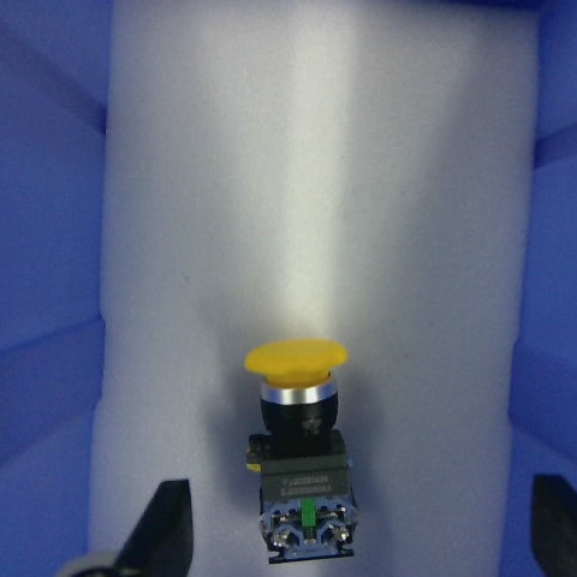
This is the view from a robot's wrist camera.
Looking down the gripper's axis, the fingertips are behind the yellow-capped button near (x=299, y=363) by 5.0 cm.
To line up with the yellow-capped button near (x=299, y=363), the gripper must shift left.
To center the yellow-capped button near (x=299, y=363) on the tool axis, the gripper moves 1.8 cm to the left and 2.5 cm up.
